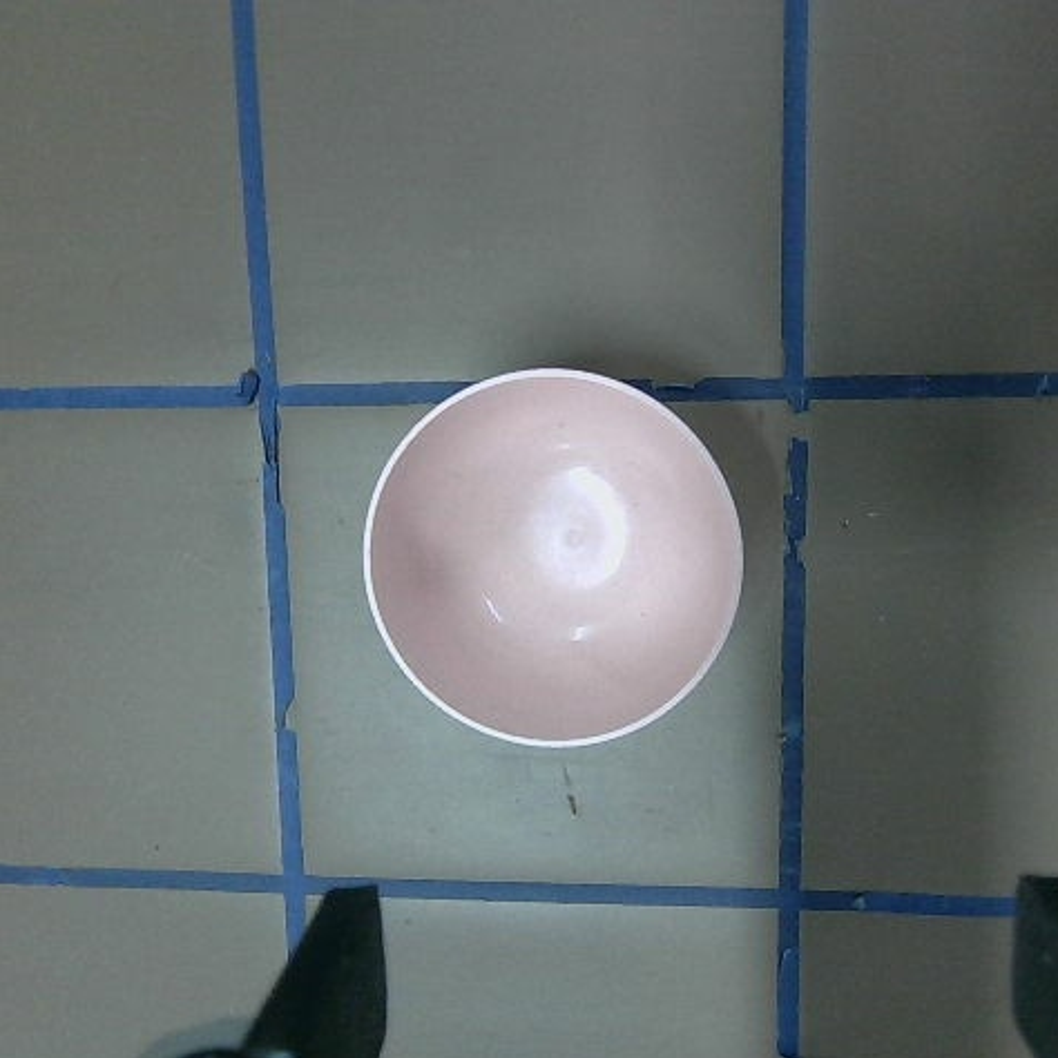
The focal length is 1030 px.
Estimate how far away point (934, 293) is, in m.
0.441
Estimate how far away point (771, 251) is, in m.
0.445
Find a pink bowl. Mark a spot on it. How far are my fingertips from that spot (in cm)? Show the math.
Where the fingertips would meet: at (690, 909), depth ≈ 16.0 cm
Pink bowl: at (552, 547), depth ≈ 46.6 cm
Forward = object depth − fingertip depth = 46.6 − 16.0 = 30.6 cm
Right of the fingertips ≈ -4.0 cm
Down from the fingertips ≈ -5.2 cm
Straight-line distance = √(forward² + right² + down²) = √(30.6² + (-4.0)² + (-5.2)²) = 31.3 cm
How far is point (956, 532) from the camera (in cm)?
45.5
